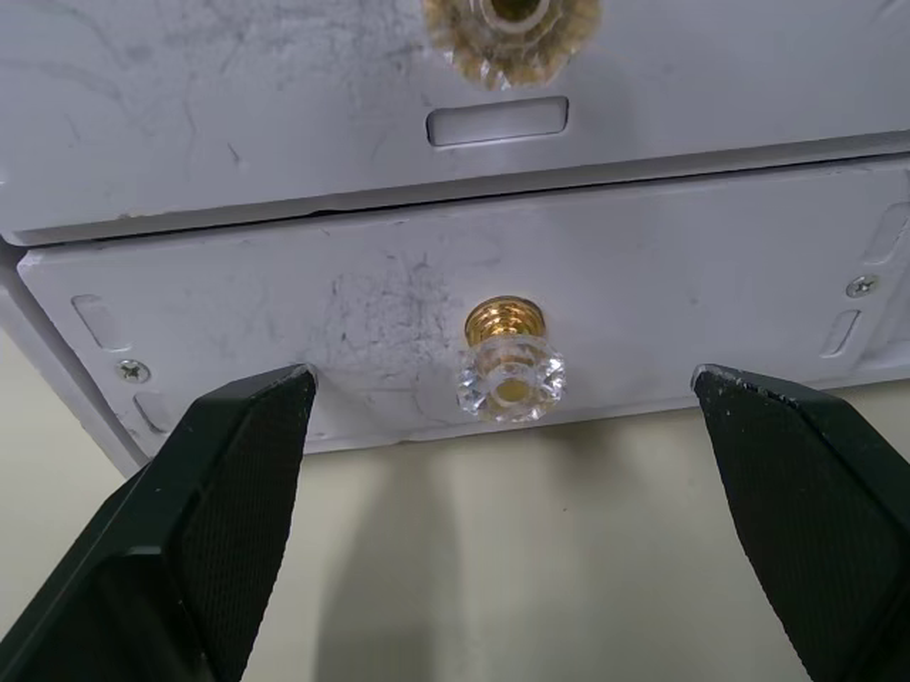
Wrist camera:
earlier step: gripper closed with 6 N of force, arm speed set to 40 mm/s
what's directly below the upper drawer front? another white drawer front
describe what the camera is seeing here Two black gripper fingers are open in front of scuffed white drawer fronts with clear faceted knobs on gold bases, above a plain pale surface.
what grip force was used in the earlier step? The grip force was 6 N.
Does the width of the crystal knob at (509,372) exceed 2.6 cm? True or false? False
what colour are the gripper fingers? The gripper fingers are black.
